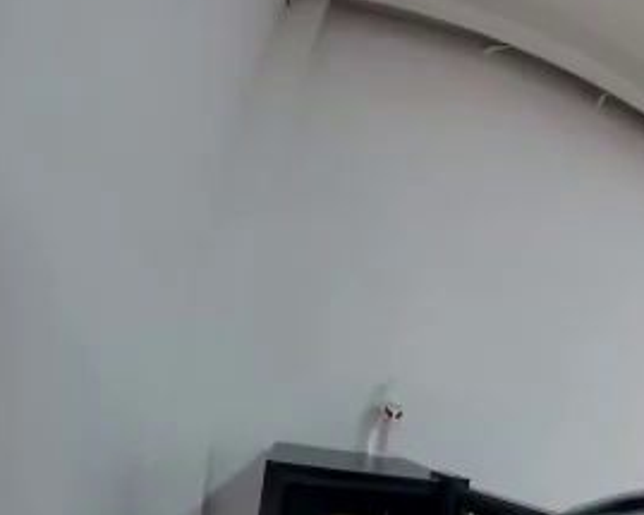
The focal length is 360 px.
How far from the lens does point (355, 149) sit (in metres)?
1.269

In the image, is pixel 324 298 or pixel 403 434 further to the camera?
pixel 324 298

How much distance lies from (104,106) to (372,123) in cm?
93.8

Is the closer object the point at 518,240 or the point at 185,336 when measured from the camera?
the point at 185,336

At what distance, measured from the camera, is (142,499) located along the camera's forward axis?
721 millimetres

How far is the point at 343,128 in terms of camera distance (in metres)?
1.302

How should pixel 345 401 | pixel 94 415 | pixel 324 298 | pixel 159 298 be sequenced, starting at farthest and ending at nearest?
pixel 324 298, pixel 345 401, pixel 159 298, pixel 94 415

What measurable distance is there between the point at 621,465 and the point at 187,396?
1.461 meters

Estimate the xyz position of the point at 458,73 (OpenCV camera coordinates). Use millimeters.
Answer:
(533, -797, 1470)

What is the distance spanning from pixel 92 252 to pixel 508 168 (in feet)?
4.328

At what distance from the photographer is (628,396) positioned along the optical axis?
3.172 feet

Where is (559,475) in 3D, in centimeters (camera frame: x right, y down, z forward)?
(76.6, 65.9, 85.5)

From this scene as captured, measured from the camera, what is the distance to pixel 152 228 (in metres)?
0.788

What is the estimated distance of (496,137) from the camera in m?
1.348

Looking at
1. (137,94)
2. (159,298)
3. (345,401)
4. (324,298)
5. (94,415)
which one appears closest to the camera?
(94,415)

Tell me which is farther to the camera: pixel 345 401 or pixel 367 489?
pixel 345 401

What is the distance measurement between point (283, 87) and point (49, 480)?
1315 mm

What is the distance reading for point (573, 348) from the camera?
40.53 inches

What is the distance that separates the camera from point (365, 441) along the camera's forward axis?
895mm

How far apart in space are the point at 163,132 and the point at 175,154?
0.077 m

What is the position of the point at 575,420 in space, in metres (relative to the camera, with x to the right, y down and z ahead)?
(0.845, 0.493, 0.930)

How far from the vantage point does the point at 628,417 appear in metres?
0.935

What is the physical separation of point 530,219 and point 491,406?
695mm
